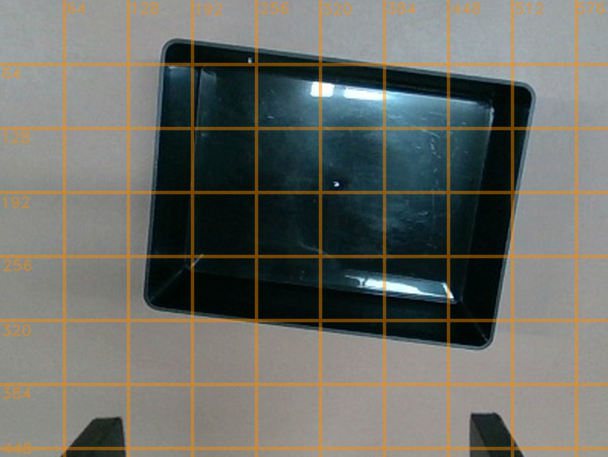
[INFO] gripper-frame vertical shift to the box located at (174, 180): Up by 4 cm.
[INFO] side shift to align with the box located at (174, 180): Left by 14 cm.
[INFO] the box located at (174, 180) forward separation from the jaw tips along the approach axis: 41 cm.
